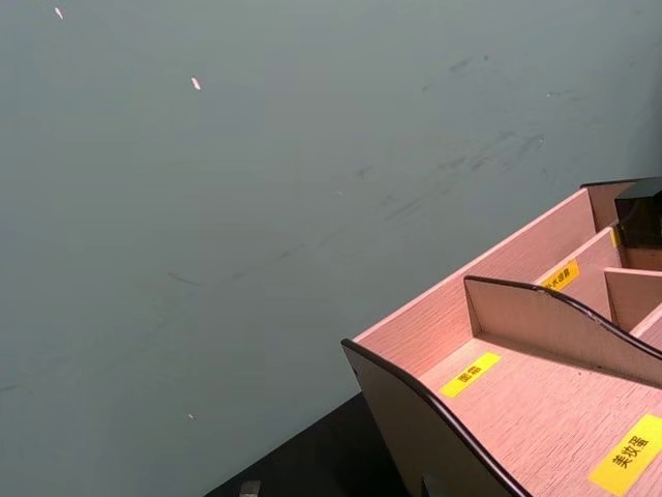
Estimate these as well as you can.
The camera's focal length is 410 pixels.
is the camera less than 0.1 metres away from pixel 38,314
(Y/N) N
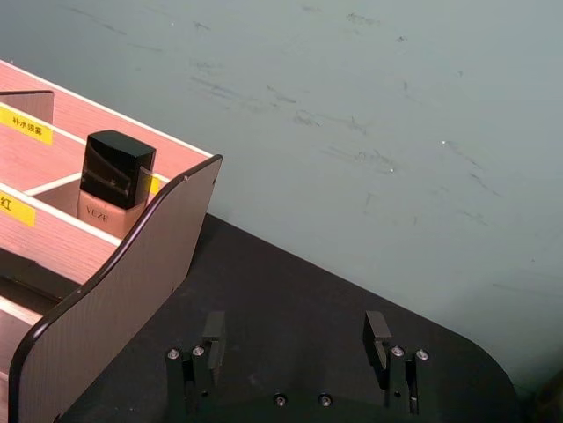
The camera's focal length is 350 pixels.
is the camera less than 0.5 metres away from the dark-capped beige bottle located at 109,176
(Y/N) Y
